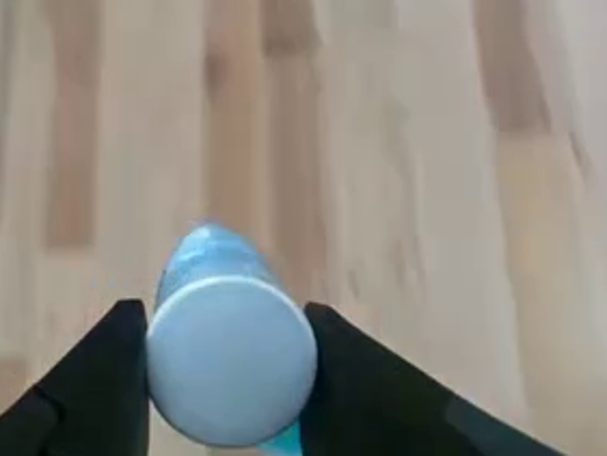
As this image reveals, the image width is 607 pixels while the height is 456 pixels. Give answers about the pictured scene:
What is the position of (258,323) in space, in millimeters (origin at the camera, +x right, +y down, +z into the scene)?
(-6, 12, 88)

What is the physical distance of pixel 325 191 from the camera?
439 millimetres

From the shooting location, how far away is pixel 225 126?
47.1 cm

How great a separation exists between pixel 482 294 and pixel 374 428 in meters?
0.336

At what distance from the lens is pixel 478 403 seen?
1.267 feet

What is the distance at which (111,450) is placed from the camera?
6.4 centimetres

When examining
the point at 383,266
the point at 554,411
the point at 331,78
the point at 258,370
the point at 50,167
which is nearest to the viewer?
the point at 258,370

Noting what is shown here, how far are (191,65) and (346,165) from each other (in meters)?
0.140

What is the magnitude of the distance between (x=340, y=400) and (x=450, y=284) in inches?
13.04

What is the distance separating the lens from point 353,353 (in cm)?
8.8

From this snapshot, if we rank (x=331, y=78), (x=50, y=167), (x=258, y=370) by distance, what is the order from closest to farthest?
(x=258, y=370) < (x=331, y=78) < (x=50, y=167)

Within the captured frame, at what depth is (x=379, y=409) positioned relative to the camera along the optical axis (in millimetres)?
74

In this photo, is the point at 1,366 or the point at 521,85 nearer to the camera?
the point at 521,85

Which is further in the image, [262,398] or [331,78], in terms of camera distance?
[331,78]

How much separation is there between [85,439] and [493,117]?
1.270ft

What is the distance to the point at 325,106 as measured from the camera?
45.3cm

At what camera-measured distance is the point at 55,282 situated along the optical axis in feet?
1.580

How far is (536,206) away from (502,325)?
0.066m

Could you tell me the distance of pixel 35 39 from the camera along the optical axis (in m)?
0.547

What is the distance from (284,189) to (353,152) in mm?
47

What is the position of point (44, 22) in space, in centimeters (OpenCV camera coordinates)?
(-21.3, -17.1, 54.7)

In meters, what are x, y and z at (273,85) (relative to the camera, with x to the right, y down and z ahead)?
(-0.022, -0.094, 0.467)
